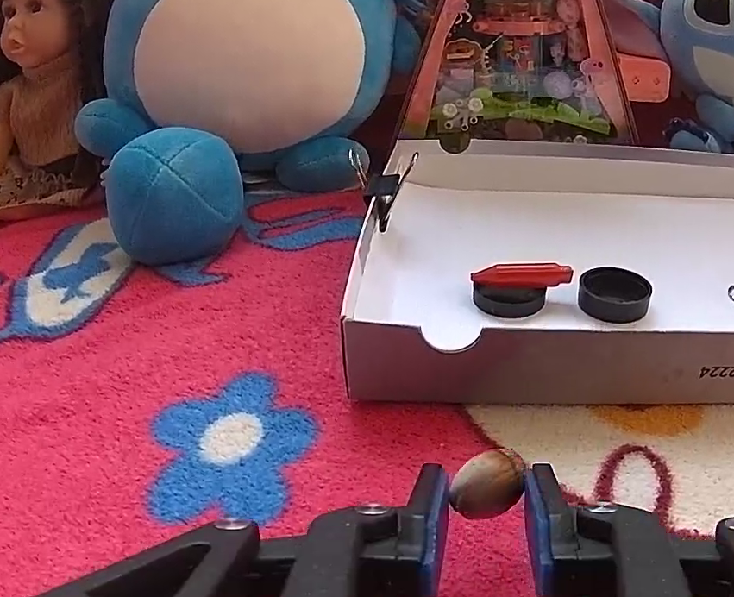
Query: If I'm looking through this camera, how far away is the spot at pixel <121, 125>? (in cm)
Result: Somewhere near 38.6 centimetres.
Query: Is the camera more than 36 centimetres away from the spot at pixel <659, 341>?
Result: No.
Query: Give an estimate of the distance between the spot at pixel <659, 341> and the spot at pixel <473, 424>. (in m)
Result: My estimate is 0.072 metres.
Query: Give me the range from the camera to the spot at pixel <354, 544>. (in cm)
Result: It's about 9.2 centimetres away.
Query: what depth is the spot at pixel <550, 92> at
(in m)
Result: Around 0.428 metres.
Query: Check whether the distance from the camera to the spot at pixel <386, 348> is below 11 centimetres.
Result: No.
